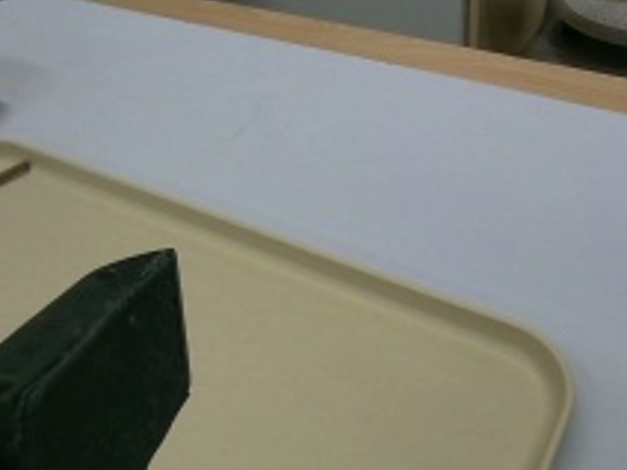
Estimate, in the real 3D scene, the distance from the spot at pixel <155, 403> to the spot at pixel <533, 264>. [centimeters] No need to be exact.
~24 cm
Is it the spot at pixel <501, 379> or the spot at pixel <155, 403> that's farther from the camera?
The spot at pixel <501, 379>
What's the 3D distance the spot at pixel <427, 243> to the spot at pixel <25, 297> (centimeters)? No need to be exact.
~19 cm
